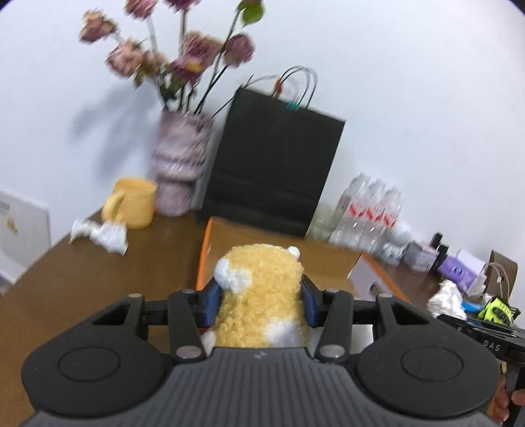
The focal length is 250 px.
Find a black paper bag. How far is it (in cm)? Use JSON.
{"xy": [272, 164], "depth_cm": 53.0}
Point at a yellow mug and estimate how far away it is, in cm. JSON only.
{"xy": [131, 204], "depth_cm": 42.8}
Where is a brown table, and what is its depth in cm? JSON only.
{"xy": [82, 279], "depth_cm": 27.5}
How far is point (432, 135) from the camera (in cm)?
63.3
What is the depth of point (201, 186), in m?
0.630
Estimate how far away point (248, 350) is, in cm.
6.1
